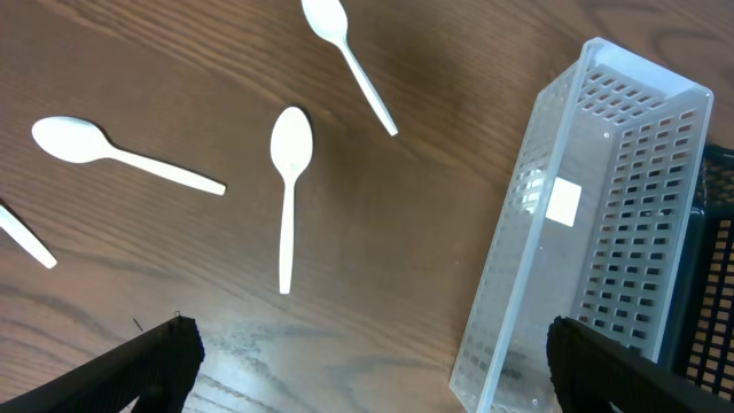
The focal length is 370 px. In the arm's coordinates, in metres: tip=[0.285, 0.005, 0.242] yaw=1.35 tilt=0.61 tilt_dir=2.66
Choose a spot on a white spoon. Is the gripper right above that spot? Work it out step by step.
White spoon: at (291, 142)
Spot straight below the gripper: (319, 278)
Gap right in the image ≈ -0.029 m
Gap up in the image ≈ 0.124 m
Image right, in the arm's axes = (cos(yaw), sin(yaw)) = (cos(1.35), sin(1.35)) = (0.219, 0.976)
Image up, in the arm's axes = (-sin(yaw), cos(yaw)) = (-0.976, 0.219)
Move = gap right × image right + gap up × image up = -0.029 × (0.219, 0.976) + 0.124 × (-0.976, 0.219) = (-0.127, -0.001) m
Goal = tip + move = (0.285, 0.005) + (-0.127, -0.001) = (0.158, 0.004) m
Distance to move = √((-0.127)² + (-0.001)²) = 0.127 m
Lined up (within 0.02 m)? 0.127 ≥ 0.02, so no
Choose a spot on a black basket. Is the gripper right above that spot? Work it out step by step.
Black basket: at (696, 353)
Spot straight below the gripper: (319, 278)
Gap right in the image ≈ 0.370 m
Gap up in the image ≈ -0.074 m
Image right, in the arm's axes = (cos(yaw), sin(yaw)) = (cos(1.35), sin(1.35)) = (0.219, 0.976)
Image up, in the arm's axes = (-sin(yaw), cos(yaw)) = (-0.976, 0.219)
Move = gap right × image right + gap up × image up = 0.370 × (0.219, 0.976) + (-0.074) × (-0.976, 0.219) = (0.153, 0.345) m
Goal = tip + move = (0.285, 0.005) + (0.153, 0.345) = (0.438, 0.350) m
Distance to move = √(0.153² + 0.345²) = 0.377 m
Lined up (within 0.02 m)? 0.377 ≥ 0.02, so no
